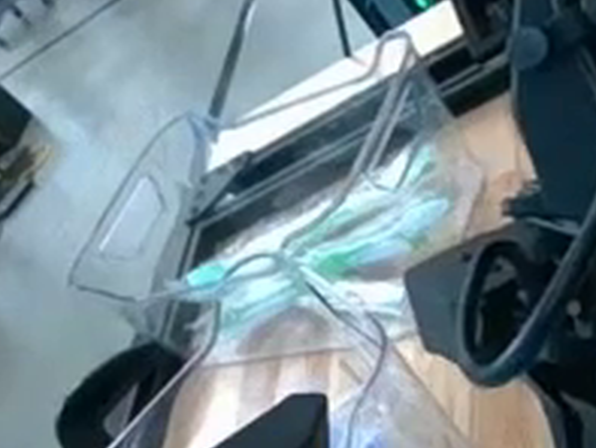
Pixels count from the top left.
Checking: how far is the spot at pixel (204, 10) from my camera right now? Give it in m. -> I'd say 4.388 m.
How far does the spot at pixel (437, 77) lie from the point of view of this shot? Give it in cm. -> Its depth is about 74.5 cm.
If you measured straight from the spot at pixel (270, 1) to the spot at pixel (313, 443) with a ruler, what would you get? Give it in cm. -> They're about 395.5 cm apart.
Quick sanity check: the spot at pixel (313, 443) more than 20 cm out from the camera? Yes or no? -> No
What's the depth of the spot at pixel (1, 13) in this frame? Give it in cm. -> About 580.1 cm from the camera.
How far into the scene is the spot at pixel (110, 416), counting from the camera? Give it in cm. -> 69.5 cm or so.
